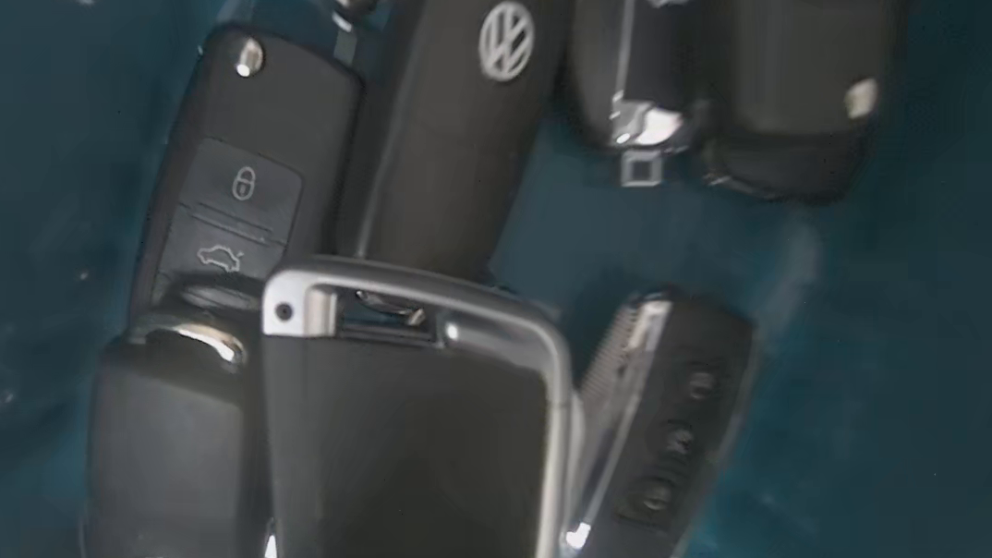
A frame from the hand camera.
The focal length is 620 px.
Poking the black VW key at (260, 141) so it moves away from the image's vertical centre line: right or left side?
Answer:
Right.
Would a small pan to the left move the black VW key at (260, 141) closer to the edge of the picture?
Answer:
No.
